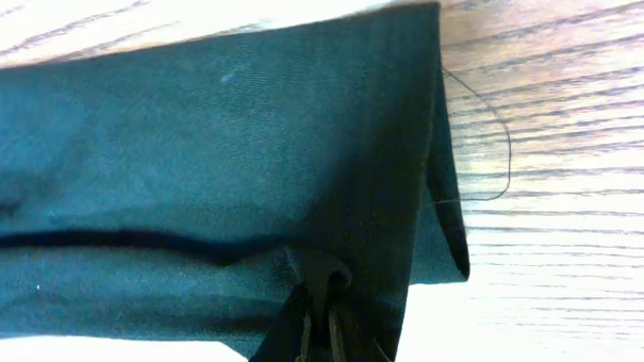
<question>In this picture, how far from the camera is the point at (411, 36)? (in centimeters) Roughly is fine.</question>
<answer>Approximately 11 cm.</answer>
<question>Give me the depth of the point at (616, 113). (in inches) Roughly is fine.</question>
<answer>About 5 in.</answer>
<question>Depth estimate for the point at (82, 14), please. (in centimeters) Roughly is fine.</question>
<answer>I'd estimate 13 cm.</answer>
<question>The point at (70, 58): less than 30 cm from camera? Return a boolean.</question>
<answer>True</answer>
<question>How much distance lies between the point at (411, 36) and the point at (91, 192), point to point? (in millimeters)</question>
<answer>158 mm</answer>
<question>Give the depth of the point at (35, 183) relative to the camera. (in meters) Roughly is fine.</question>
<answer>The depth is 0.17 m.</answer>
